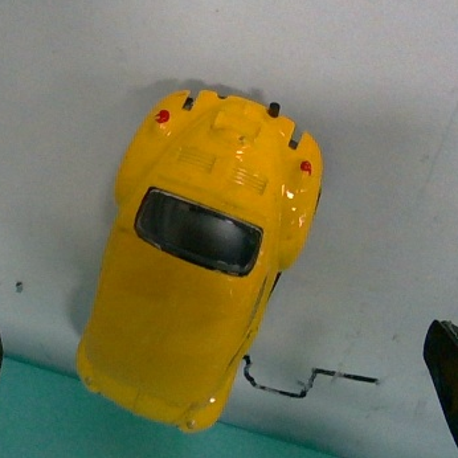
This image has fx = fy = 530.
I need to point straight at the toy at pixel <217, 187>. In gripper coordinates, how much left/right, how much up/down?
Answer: 0.3 centimeters right, 2.0 centimeters up.
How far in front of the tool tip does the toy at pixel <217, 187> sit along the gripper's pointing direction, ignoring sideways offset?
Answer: Around 1.8 centimeters.
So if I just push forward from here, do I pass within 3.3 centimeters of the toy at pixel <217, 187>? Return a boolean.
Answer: True
